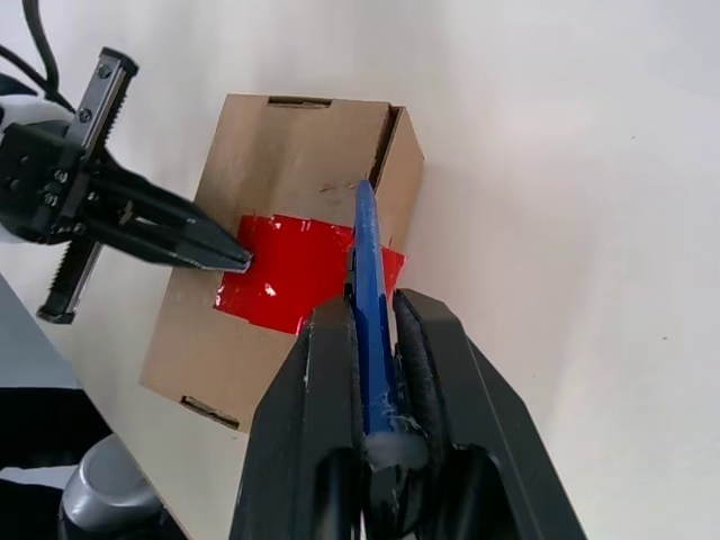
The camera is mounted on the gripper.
Depth estimate for the spot at (351, 160), please.
18.6 cm

Depth estimate for the spot at (419, 422), please.
6.5 cm

Depth estimate for the spot at (82, 125), please.
18.9 cm

